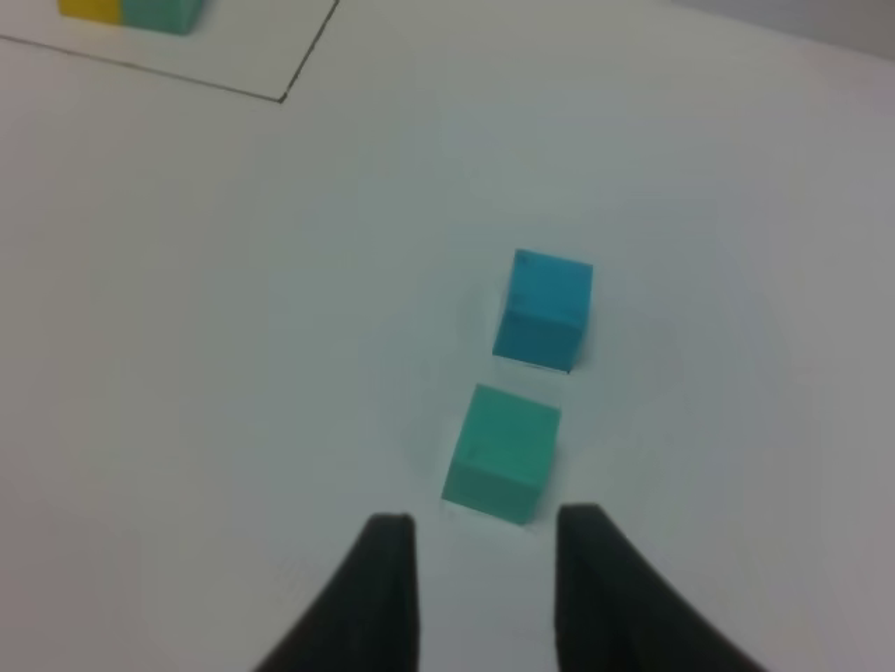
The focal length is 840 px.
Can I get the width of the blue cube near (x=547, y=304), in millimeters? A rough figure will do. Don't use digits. Forty millimetres.
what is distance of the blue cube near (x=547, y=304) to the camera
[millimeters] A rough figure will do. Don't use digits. Four hundred seven millimetres.
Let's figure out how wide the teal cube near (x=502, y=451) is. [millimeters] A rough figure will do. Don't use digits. Forty-one millimetres.
